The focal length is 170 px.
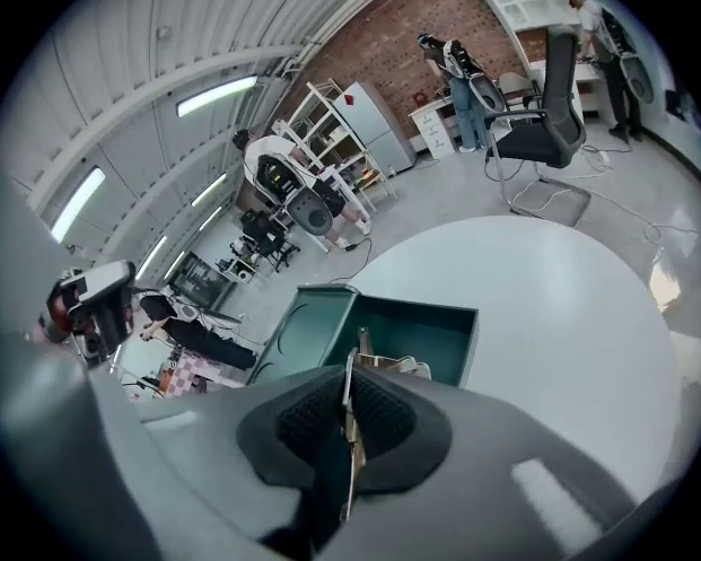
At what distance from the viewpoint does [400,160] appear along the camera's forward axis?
7.418 feet

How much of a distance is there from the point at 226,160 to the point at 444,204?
482.9cm

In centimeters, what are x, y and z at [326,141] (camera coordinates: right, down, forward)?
(-41.4, -244.9, 249.7)

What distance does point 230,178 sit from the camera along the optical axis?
4.227 meters

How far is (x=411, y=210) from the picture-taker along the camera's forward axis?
63.80 inches

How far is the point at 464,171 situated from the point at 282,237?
3.011 meters

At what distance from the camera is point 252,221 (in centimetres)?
252.6

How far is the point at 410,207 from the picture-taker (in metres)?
1.665

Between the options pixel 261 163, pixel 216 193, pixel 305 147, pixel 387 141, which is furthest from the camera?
pixel 216 193

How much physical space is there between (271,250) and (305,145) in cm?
204.4

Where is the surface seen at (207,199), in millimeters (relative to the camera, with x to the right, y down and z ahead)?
(-4318, -2461, 3936)

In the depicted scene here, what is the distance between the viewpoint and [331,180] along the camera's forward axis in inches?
74.48

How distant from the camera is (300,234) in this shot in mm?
4074

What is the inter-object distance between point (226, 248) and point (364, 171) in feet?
16.184

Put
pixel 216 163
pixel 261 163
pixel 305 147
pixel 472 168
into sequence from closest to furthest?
pixel 261 163
pixel 472 168
pixel 305 147
pixel 216 163

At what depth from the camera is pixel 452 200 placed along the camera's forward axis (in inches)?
51.72

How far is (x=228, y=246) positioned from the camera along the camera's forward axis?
4649mm

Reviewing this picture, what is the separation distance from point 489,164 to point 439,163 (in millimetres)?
776

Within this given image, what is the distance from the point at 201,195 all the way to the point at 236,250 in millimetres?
2048

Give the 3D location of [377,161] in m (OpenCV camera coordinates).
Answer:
(0.443, -1.932, 2.429)

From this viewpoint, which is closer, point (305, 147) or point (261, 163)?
point (261, 163)

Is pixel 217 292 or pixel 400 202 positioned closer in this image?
pixel 400 202

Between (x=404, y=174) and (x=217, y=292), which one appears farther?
(x=217, y=292)
